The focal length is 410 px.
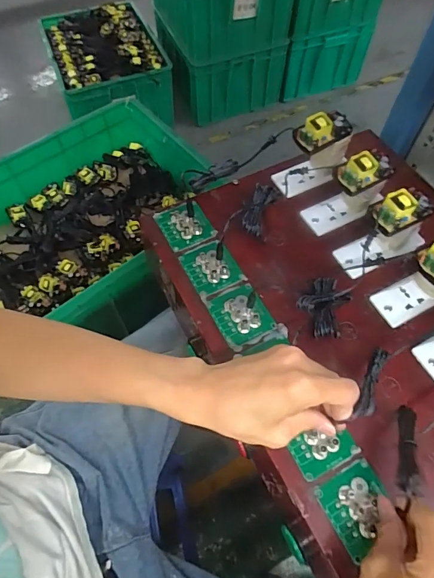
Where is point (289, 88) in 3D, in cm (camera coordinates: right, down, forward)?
(31.2, -86.9, 173.4)

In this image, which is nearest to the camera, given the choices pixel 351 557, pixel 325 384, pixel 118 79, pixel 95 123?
pixel 325 384

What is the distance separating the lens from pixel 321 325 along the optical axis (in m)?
0.465

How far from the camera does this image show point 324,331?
0.465 m

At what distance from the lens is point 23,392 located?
37.3cm

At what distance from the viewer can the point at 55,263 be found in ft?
2.717

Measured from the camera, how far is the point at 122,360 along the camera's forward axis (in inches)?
14.84

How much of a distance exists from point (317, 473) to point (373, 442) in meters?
0.067

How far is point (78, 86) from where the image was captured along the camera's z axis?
144.6 centimetres

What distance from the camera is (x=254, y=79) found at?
1.641m

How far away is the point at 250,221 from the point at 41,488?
16.15 inches

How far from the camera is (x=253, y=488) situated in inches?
42.66

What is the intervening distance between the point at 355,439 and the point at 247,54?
1532 millimetres

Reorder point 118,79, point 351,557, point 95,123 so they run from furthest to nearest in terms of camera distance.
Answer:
point 118,79
point 95,123
point 351,557

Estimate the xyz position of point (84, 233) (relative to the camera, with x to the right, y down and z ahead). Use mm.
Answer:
(-289, -122, 889)

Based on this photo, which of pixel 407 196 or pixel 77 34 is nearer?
pixel 407 196

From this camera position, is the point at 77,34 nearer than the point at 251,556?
No

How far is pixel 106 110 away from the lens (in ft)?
3.108

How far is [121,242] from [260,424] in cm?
61.1

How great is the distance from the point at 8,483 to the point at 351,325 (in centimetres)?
44.5

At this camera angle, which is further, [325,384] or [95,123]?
[95,123]

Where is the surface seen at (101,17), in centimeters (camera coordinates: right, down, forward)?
(-46.9, -110.1, 160.2)

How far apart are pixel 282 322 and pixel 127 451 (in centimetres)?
30.0
